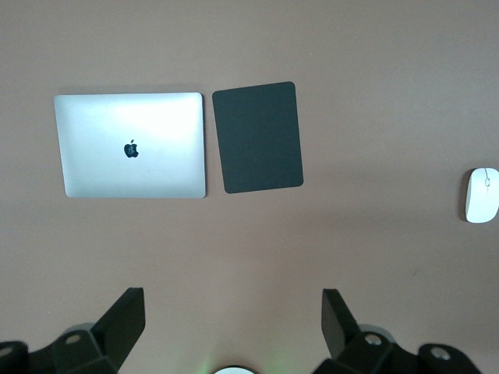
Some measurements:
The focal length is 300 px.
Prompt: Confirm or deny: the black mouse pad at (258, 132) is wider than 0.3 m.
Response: no

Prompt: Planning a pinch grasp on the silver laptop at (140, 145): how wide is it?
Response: 0.211 m

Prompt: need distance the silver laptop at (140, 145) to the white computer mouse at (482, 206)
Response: 0.698 m

